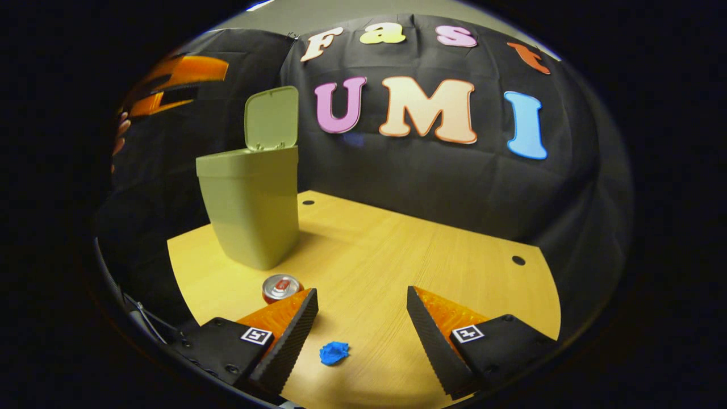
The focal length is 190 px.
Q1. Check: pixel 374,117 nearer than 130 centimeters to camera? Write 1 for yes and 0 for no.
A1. 1

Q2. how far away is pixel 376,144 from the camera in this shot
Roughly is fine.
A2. 63 centimeters from the camera.

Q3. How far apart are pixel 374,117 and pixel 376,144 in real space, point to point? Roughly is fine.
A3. Straight line: 12 centimeters.

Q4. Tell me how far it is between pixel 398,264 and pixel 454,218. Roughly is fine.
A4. Somewhere around 31 centimeters.

